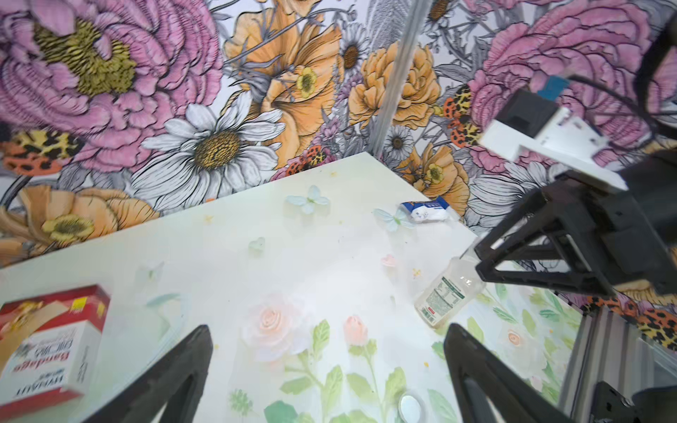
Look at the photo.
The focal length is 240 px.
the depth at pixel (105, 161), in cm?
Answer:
40.8 cm
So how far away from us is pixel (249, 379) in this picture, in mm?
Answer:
352 mm
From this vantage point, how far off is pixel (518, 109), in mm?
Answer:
178 mm
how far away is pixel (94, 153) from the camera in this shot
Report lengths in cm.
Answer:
39.3 cm
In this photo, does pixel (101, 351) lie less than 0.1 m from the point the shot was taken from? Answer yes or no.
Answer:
no
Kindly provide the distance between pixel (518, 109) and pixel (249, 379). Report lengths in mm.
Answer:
441 mm
